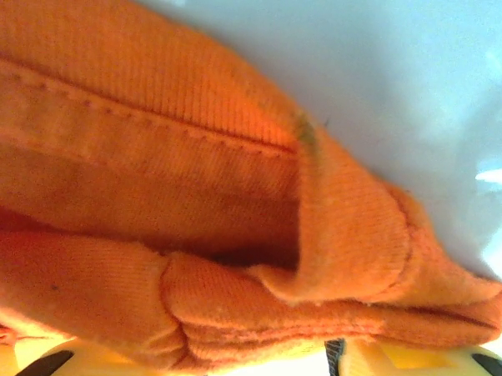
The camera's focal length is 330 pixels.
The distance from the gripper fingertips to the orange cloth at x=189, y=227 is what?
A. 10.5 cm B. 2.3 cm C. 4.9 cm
C

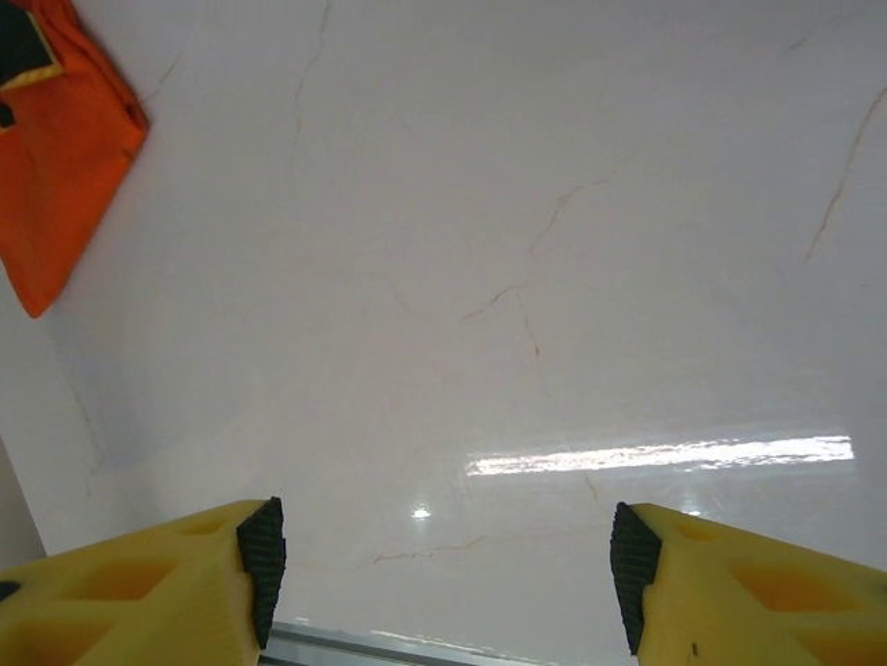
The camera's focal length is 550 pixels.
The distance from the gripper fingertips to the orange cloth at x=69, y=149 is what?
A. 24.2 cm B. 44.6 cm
B

